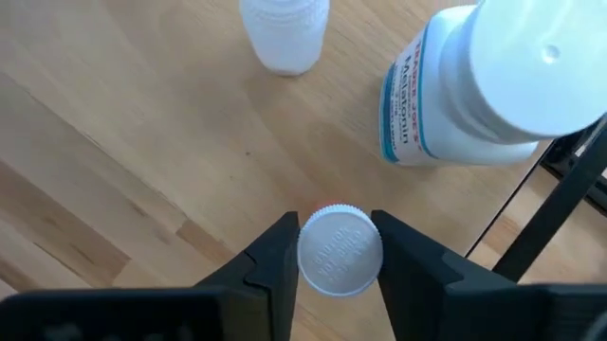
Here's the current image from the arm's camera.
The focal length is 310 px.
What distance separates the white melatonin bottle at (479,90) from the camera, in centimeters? Somewhere near 6.9 cm.
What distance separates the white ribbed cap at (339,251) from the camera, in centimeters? Somewhere near 9.1 cm.
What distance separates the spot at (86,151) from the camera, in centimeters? Somewhere near 28.3 cm.
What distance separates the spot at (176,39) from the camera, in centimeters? Somewhere near 14.1 cm.
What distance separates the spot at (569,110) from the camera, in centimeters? Somewhere near 6.8 cm.
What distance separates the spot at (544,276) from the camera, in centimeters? Somewhere near 30.8 cm.
